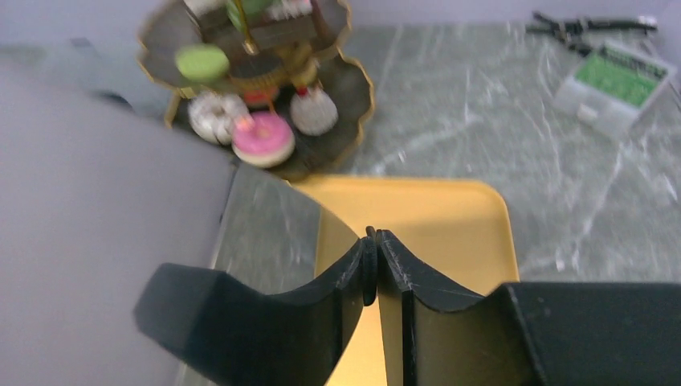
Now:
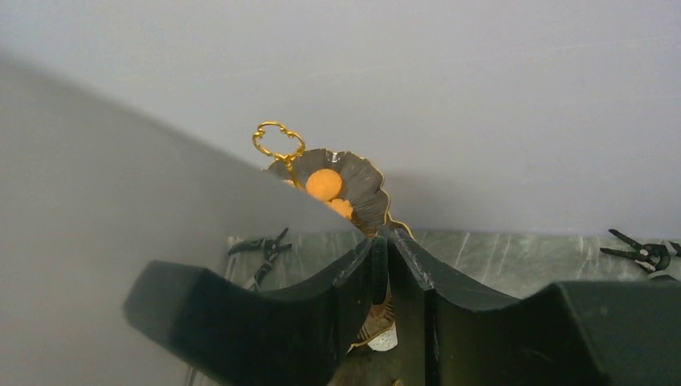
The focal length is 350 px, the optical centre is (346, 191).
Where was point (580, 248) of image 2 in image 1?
[507, 31]
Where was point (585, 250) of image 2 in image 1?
[511, 32]
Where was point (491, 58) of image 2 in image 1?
out of view
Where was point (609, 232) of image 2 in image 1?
[533, 15]
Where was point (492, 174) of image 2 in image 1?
out of view
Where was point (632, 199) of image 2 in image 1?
out of view
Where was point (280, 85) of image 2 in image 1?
out of view
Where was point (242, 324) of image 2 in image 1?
on the gripper
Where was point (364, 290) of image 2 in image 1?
on the gripper
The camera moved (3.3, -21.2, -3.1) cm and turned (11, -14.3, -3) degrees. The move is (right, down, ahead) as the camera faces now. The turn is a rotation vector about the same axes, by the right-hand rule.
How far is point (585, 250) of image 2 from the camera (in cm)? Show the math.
In image 1: (511, 32)
Lens distortion: small
Without the rotation = (511, 32) rotated by (-11, 14.3, 3) degrees = (625, 100)
Disparity in y = 100 - 250 = -150 px
Pixels from centre = 100 - 191 = -91 px
Depth = (focal length × move down - pixels from centre × move ahead) / disparity = (350 × (-21.2) - (-91) × (-3.1)) / (-150) = (-7420 - 282.1) / (-150) = -7702.1 / (-150) = 51.3 cm
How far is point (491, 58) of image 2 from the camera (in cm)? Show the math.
In image 1: out of view, so can't triangulate
Depth ≈ 37.1 cm
